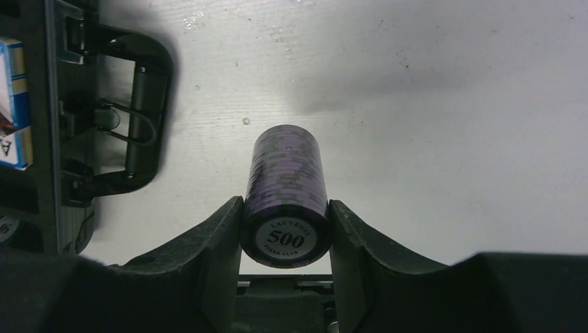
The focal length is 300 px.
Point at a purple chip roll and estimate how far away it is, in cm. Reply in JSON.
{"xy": [284, 230], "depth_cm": 12.5}
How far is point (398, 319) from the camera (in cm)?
5.8
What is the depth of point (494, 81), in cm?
21.8
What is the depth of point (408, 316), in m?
0.055
